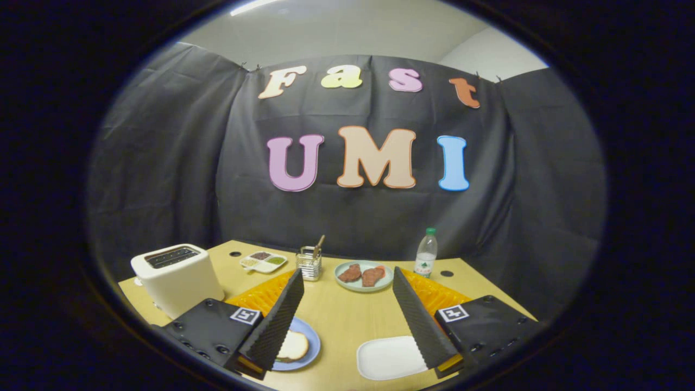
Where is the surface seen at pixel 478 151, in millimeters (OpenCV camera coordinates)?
(680, -316, 745)

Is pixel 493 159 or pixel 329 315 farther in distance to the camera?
pixel 493 159

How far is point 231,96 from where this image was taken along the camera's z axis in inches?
29.30

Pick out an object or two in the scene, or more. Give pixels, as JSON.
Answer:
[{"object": "toaster", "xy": [176, 277]}, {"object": "blue plate", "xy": [313, 348]}]

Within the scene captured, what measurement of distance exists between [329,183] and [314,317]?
2.159 feet

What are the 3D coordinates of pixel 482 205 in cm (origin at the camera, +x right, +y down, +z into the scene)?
(65.7, 1.8, 72.3)

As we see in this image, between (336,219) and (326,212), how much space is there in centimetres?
6.4

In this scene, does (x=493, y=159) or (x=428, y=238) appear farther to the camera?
(x=493, y=159)

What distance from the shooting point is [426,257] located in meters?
0.482

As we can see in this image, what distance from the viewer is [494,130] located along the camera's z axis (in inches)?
27.52

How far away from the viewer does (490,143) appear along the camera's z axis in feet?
2.342

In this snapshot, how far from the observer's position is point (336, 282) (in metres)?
0.543

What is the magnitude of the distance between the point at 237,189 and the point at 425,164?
1.005 m

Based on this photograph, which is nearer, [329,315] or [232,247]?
[329,315]

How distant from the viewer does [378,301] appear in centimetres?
43.3

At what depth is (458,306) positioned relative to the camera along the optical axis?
0.065 metres

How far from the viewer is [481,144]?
74.0 cm

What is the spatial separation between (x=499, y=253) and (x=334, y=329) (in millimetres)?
967
